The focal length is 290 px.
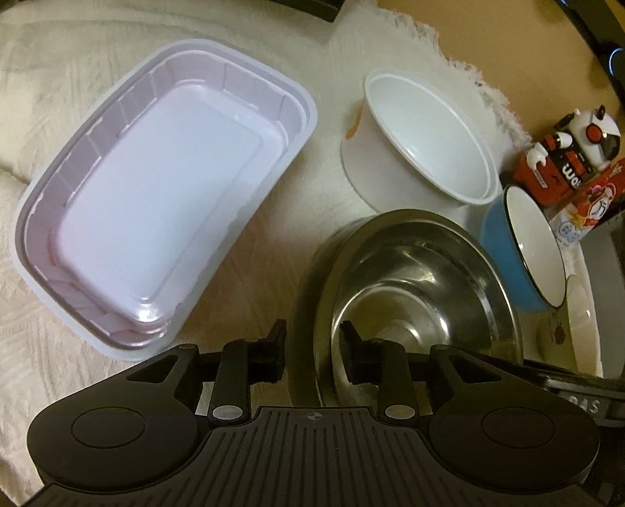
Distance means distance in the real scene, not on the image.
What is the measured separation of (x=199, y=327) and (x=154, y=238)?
0.185ft

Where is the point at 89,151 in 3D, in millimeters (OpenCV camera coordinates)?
(-131, -60, 125)

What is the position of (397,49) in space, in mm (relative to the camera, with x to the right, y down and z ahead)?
(99, -252, 283)

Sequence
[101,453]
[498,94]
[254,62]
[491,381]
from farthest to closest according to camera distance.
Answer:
1. [498,94]
2. [254,62]
3. [491,381]
4. [101,453]

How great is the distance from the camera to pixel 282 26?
9.24 inches

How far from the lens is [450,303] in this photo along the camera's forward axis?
0.623ft

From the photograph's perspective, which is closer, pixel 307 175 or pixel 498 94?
pixel 307 175

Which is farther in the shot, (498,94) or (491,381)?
(498,94)

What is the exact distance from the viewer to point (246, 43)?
0.216 metres

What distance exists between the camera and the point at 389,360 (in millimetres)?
85

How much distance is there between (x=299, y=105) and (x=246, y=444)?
0.162 metres

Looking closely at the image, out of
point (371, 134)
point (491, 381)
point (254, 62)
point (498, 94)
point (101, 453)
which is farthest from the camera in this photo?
point (498, 94)

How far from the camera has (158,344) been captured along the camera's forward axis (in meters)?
0.108

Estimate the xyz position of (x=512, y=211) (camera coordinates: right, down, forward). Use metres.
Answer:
(0.217, -0.048, 0.267)

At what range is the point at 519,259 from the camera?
0.206m

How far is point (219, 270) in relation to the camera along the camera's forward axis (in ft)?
0.564

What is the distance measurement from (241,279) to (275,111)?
107mm

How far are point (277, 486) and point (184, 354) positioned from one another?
0.058 meters

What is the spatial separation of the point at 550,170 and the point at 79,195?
522mm

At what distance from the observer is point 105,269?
0.134 meters

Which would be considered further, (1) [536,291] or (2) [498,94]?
(2) [498,94]

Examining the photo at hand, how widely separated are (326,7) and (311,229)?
8.32 inches

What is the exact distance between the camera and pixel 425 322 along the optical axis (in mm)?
195
